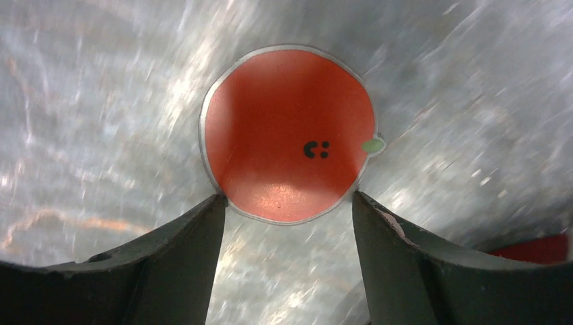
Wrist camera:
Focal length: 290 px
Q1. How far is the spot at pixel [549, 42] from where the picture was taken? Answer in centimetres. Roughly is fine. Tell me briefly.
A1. 12 cm.

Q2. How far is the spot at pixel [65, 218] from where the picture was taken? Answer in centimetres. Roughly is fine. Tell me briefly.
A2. 16 cm.

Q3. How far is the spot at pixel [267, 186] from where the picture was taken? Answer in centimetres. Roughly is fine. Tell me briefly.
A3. 14 cm.

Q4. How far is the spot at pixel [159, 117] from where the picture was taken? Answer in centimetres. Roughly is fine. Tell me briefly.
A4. 13 cm.

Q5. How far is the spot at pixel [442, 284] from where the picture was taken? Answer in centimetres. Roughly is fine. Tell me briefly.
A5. 6 cm.

